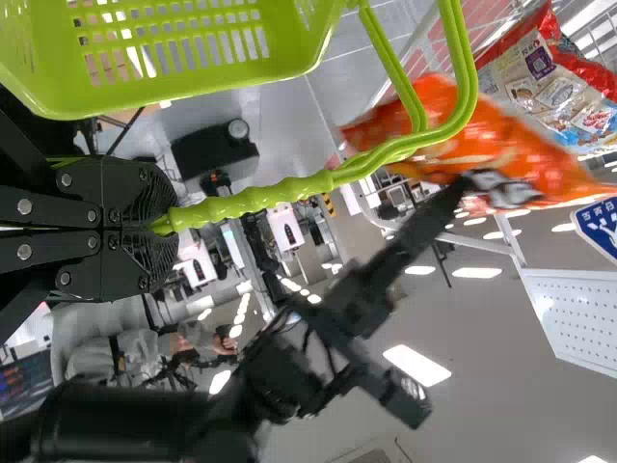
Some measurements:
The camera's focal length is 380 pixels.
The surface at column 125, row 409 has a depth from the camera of 34.9 centimeters.
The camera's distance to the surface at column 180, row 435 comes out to 33.8 centimeters.
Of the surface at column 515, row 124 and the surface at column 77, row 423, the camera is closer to the surface at column 515, row 124.
